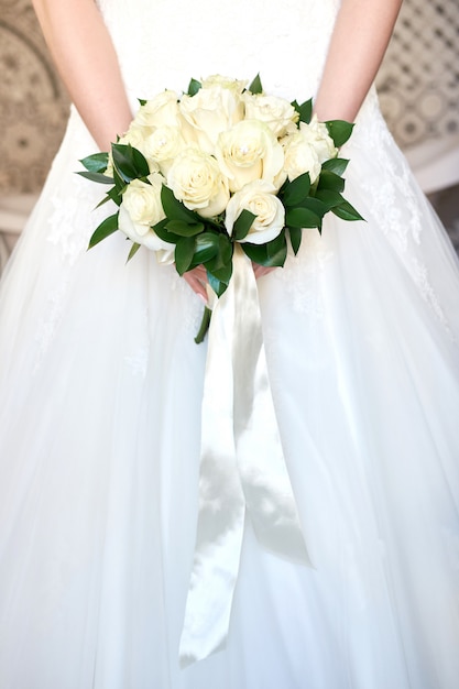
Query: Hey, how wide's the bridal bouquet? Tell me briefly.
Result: The bridal bouquet has a width of 25.2 centimetres.
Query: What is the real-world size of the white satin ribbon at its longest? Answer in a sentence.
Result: The length of the white satin ribbon is about 38.4 centimetres.
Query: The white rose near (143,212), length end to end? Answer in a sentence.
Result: Lengthwise, the white rose near (143,212) comes in at around 6.5 centimetres.
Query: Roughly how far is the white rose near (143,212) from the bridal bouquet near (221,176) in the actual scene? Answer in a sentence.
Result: The distance of the white rose near (143,212) from the bridal bouquet near (221,176) is about 8.1 centimetres.
